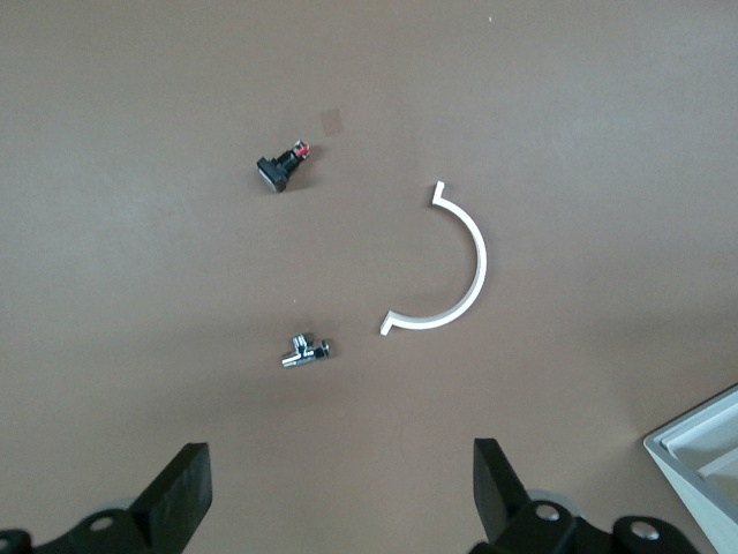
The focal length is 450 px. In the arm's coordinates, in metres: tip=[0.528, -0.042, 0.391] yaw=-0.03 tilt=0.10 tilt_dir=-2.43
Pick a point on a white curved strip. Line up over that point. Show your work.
White curved strip: pixel (398, 320)
Going straight down, the gripper lands at: (388, 281)
Offset right in the picture ≈ 0.012 m
Offset up in the picture ≈ -0.045 m
Picture right, in the arm's axes = (cos(yaw), sin(yaw)) = (cos(-0.03), sin(-0.03)) = (1.000, -0.030)
Picture up, in the arm's axes = (-sin(yaw), cos(yaw)) = (0.030, 1.000)
Move = offset right · picture right + offset up · picture up = 0.012 · (1.000, -0.030) + (-0.045) · (0.030, 1.000) = (0.011, -0.045) m
Target = tip + move = (0.528, -0.042) + (0.011, -0.045) = (0.539, -0.087) m
Distance to move = √(0.011² + (-0.045)²) = 0.046 m
Lined up before moving (within 0.02 m)? 0.046 ≥ 0.02, so no
